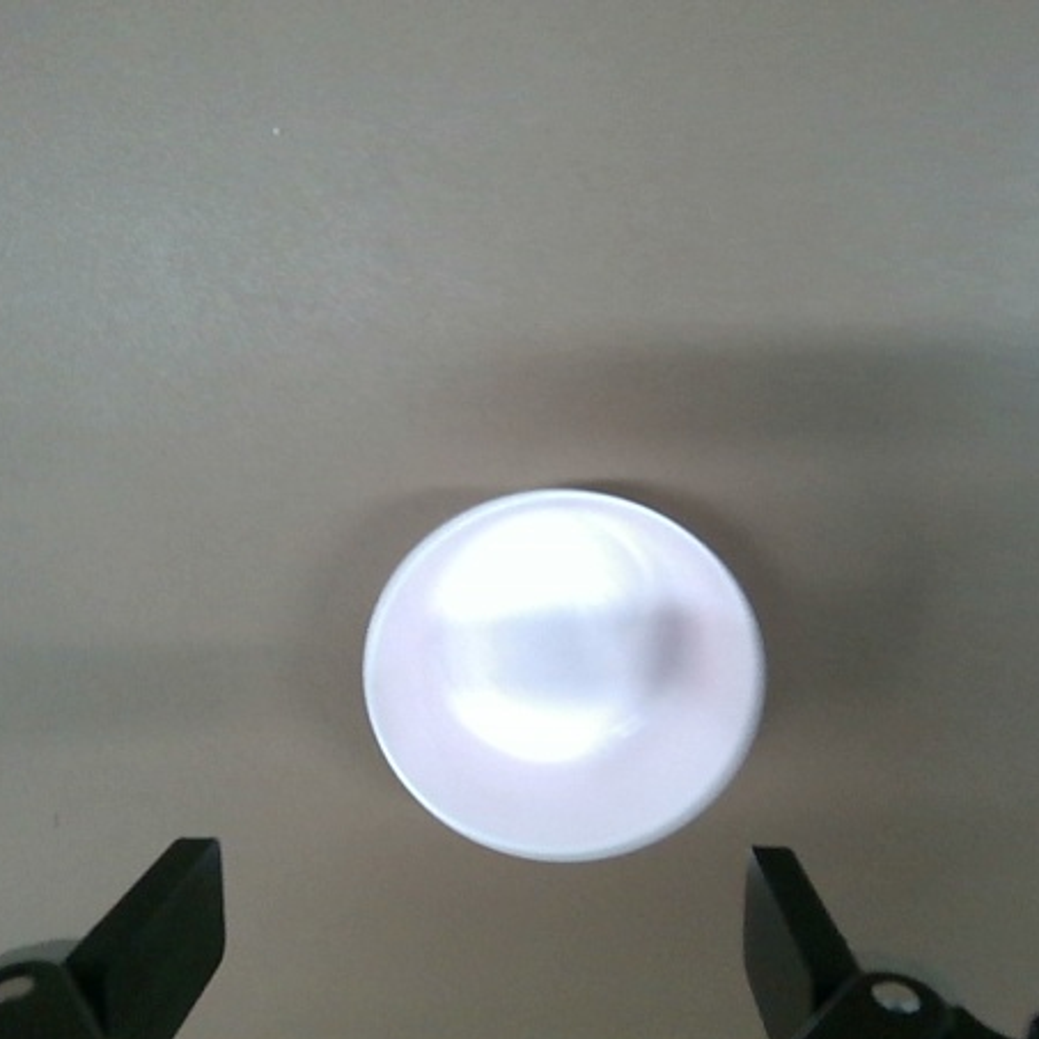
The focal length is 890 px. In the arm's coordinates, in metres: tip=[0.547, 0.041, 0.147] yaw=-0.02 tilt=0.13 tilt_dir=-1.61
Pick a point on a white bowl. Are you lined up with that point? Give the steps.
White bowl: pixel (563, 670)
Going straight down, the gripper lands at: (511, 652)
Gap right in the image ≈ 0.017 m
Gap up in the image ≈ -0.007 m
Image right, in the arm's axes = (cos(yaw), sin(yaw)) = (cos(-0.02), sin(-0.02)) = (1.000, -0.020)
Image up, in the arm's axes = (-sin(yaw), cos(yaw)) = (0.020, 1.000)
Move = gap right × image right + gap up × image up = 0.017 × (1.000, -0.020) + (-0.007) × (0.020, 1.000) = (0.017, -0.007) m
Goal = tip + move = (0.547, 0.041) + (0.017, -0.007) = (0.564, 0.034) m
Length of the move = √(0.017² + (-0.007)²) = 0.018 m
Lined up (within 0.02 m)? 0.018 < 0.02, so yes
